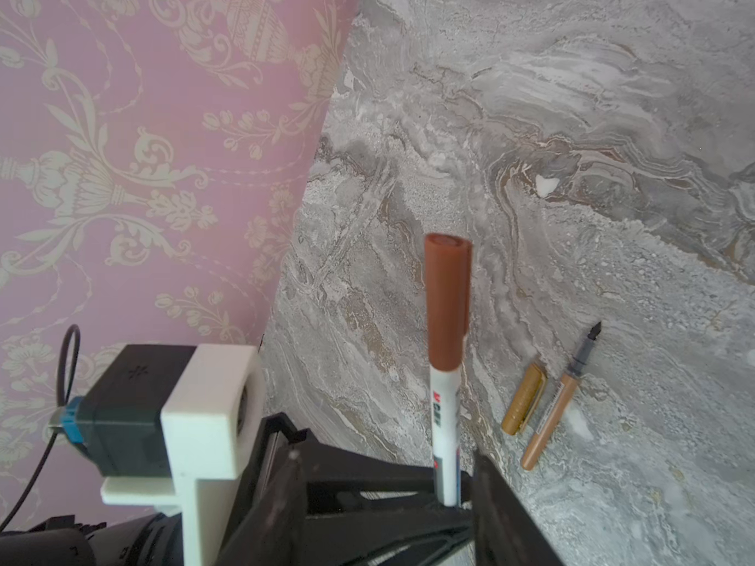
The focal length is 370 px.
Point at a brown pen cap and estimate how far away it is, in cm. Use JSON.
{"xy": [449, 251], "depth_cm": 9.4}
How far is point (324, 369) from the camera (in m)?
0.489
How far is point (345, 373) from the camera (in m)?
0.460
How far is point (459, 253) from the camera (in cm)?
9.4
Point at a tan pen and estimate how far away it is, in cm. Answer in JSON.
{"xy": [573, 374], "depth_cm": 27.7}
